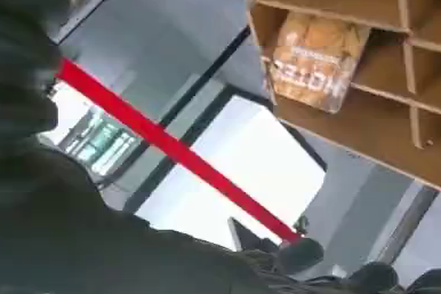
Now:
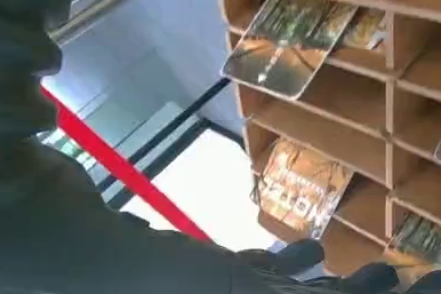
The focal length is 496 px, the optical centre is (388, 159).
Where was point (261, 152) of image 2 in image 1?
[269, 38]
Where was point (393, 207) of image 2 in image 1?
[413, 52]
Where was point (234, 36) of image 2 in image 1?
out of view
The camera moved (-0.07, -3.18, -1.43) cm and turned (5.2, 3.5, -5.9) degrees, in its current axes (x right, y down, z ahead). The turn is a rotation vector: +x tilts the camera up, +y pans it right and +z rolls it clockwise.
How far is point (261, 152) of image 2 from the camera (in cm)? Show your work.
Match in image 1: (269, 38)
Lens distortion: small
Corrected for the turn = (269, 38) rotated by (-5.2, -3.5, 5.9) degrees = (250, 70)
Shift in y = 70 − 152 = -82 px
Pixels from centre = 70 − 159 = -89 px
Depth = (focal length × move down − pixels from centre × move ahead) / shift = (496 × (-3.18) − (-89) × (-1.43)) / (-82) = (-1577.28 − 127.27) / (-82) = -1704.55 / (-82) = 20.8 cm
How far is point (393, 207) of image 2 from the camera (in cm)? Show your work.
Match in image 1: (413, 52)
Lens distortion: small
Corrected for the turn = (413, 52) rotated by (-5.2, -3.5, 5.9) degrees = (391, 100)
Shift in y = 100 − 207 = -107 px
Pixels from centre = 100 − 159 = -59 px
Depth = (focal length × move down − pixels from centre × move ahead) / shift = (496 × (-3.18) − (-59) × (-1.43)) / (-107) = (-1577.28 − 84.37) / (-107) = -1661.65 / (-107) = 15.5 cm
